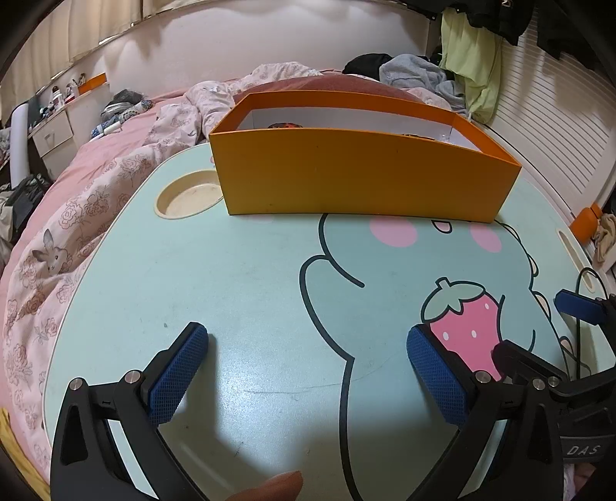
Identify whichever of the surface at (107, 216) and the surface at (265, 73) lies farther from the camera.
the surface at (265, 73)
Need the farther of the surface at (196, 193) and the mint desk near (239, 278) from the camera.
the surface at (196, 193)
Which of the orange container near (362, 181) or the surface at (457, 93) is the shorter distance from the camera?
the orange container near (362, 181)
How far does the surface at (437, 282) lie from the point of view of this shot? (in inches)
5.4 in
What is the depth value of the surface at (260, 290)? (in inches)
5.2 in
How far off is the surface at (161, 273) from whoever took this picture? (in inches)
5.4 in
